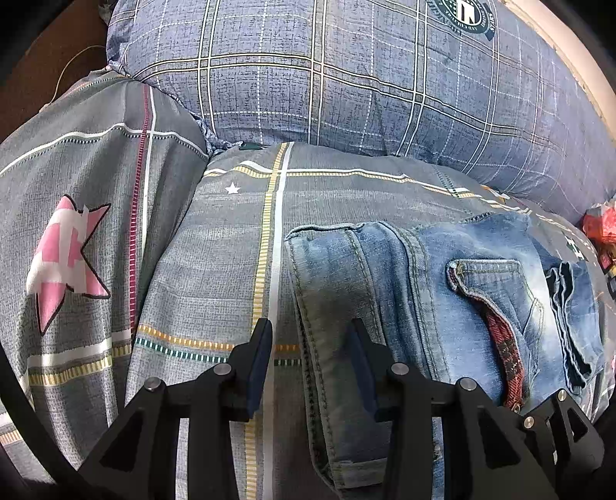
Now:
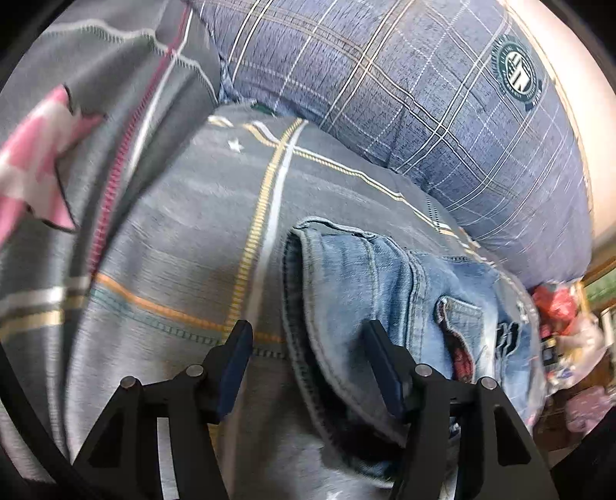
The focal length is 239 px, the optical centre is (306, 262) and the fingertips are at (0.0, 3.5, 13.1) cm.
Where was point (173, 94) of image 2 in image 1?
[160, 166]
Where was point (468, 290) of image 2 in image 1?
[496, 246]
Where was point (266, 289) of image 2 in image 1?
[281, 306]
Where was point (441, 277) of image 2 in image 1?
[442, 242]
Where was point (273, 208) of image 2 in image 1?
[276, 232]
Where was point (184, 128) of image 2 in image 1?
[181, 191]
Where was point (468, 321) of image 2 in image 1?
[499, 278]
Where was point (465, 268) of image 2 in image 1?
[488, 224]
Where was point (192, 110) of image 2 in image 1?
[184, 173]
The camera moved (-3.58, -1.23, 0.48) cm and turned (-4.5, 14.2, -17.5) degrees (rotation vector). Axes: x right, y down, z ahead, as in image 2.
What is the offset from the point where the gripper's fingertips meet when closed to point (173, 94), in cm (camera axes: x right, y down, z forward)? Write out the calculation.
In image 1: (160, 166)
Lens distortion: too large to triangulate
Estimated depth: about 14.2 cm
Right of the camera: about -11.4 cm
Down from the camera: about -14.4 cm
Offset = (right, down, depth) - fingertips = (-11.4, -14.4, 14.2) - (0.0, 3.5, 13.1) = (-11.4, -17.9, 1.1) cm
Would the fingertips close on that exact spot? no
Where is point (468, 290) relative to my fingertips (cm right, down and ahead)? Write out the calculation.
In image 1: (496, 246)
Lens distortion: too large to triangulate
Estimated depth: about 18.9 cm
Right of the camera: about 15.4 cm
Down from the camera: about 2.7 cm
Offset = (right, down, depth) - fingertips = (15.4, 2.7, 18.9) - (0.0, 3.5, 13.1) = (15.4, -0.8, 5.8) cm
Would the fingertips close on that exact spot? no
